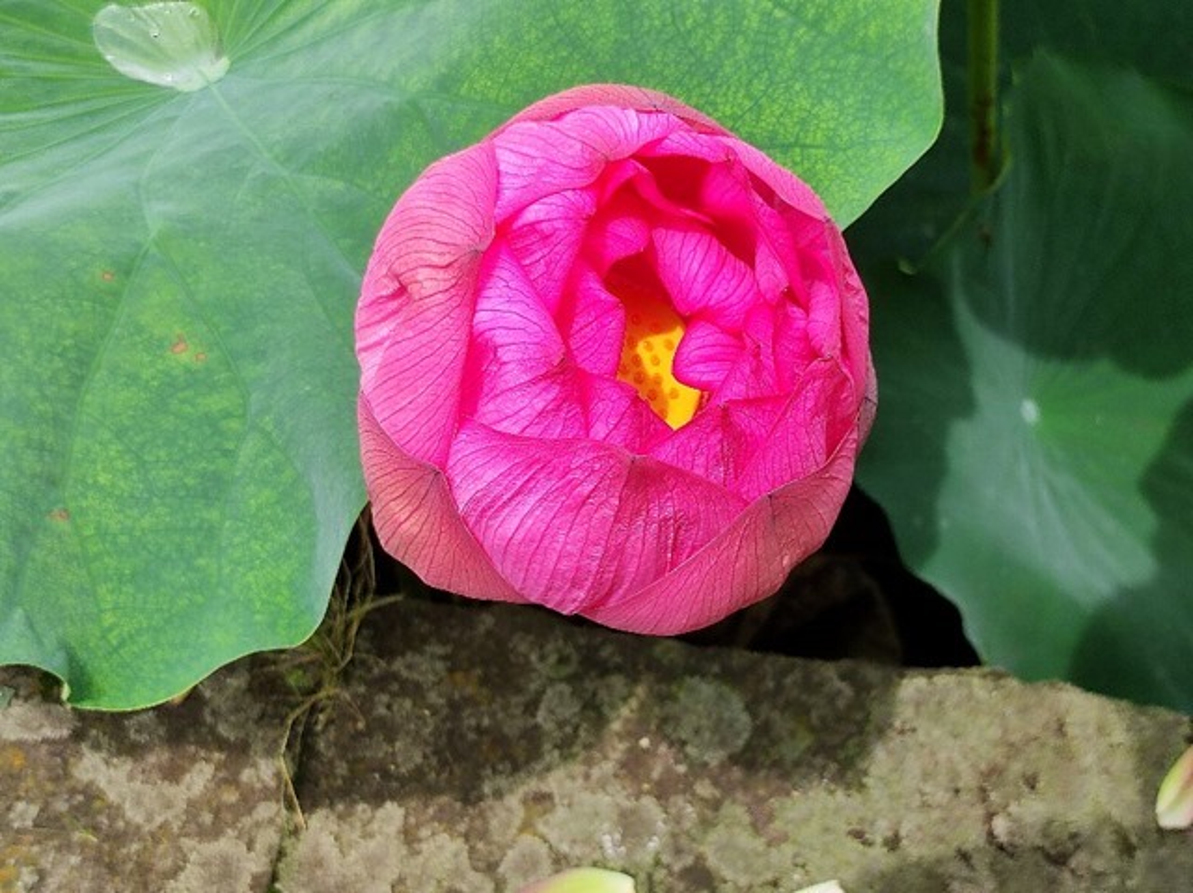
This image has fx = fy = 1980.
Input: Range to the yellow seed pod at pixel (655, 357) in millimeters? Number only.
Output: 465
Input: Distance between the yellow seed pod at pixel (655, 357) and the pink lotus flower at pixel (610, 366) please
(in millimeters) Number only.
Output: 37
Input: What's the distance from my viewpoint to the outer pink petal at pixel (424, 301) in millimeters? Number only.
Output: 406
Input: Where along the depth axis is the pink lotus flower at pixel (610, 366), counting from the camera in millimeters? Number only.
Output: 430
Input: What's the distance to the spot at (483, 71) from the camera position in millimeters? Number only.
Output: 490
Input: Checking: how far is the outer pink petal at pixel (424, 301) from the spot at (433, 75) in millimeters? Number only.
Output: 104
